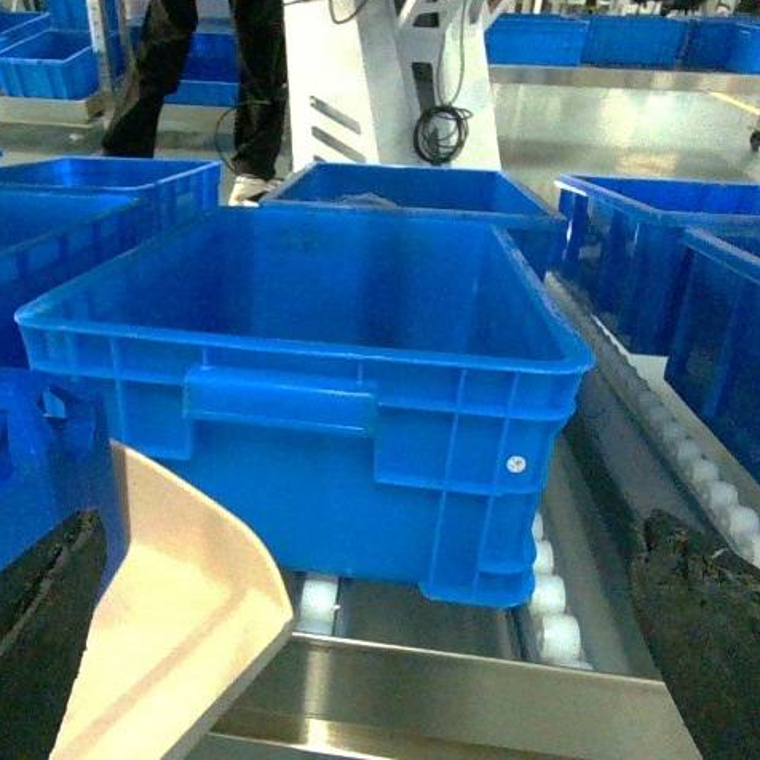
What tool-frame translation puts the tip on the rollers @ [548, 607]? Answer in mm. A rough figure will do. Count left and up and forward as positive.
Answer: (-145, -252, 207)
